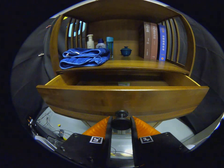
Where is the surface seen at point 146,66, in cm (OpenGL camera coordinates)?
(10.7, 6.7, -22.2)

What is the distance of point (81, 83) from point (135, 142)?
390 mm

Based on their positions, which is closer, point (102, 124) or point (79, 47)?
point (102, 124)

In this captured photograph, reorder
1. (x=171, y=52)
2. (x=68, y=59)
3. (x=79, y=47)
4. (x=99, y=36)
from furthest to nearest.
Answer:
(x=99, y=36), (x=79, y=47), (x=171, y=52), (x=68, y=59)

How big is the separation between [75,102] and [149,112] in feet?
0.523

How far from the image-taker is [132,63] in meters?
0.258

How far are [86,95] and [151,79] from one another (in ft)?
1.136

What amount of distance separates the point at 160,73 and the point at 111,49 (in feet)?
1.071

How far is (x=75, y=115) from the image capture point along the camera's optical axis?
0.157m

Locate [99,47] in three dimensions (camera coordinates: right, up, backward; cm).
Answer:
(-7.8, 24.7, -40.2)

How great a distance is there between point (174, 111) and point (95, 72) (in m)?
0.437

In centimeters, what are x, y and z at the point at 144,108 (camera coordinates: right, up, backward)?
(6.2, -5.5, -13.1)

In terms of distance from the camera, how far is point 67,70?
0.247m

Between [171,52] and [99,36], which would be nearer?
[171,52]

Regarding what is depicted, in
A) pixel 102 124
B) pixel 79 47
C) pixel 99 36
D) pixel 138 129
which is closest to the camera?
pixel 138 129

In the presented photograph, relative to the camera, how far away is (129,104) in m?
0.130

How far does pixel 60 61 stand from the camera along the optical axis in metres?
0.232

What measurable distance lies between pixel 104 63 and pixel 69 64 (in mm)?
136

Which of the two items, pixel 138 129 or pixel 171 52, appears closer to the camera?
pixel 138 129

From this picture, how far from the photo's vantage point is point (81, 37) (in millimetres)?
371

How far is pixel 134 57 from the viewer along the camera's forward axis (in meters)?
0.382

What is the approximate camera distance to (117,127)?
0.361 ft

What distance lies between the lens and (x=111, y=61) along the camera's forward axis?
0.298 m
